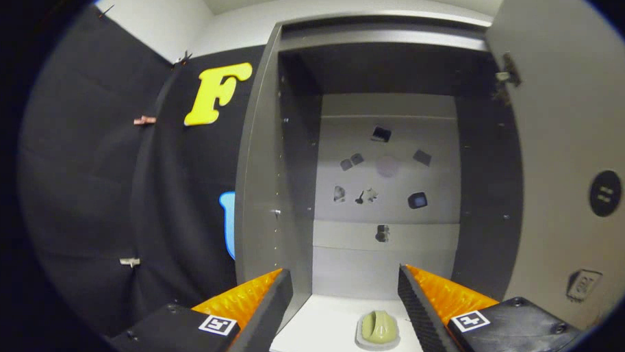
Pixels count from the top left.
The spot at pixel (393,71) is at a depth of 358 mm.
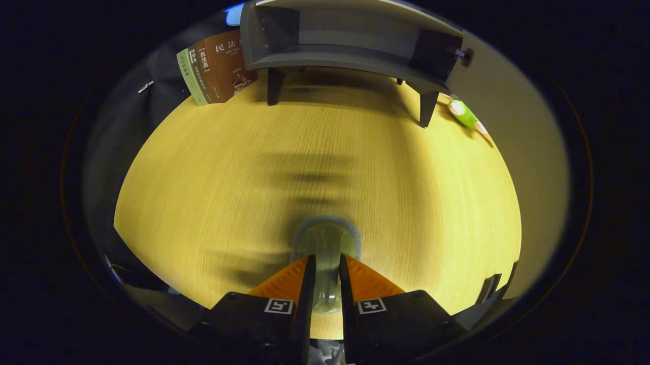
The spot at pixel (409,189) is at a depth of 217 mm.
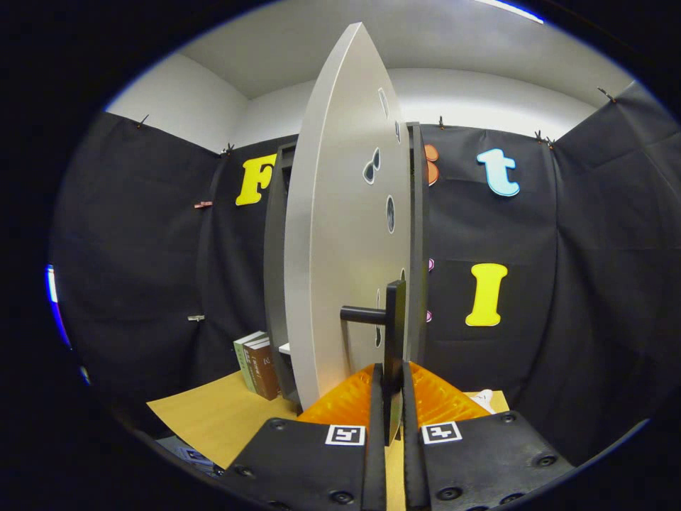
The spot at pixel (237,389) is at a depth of 693 mm.
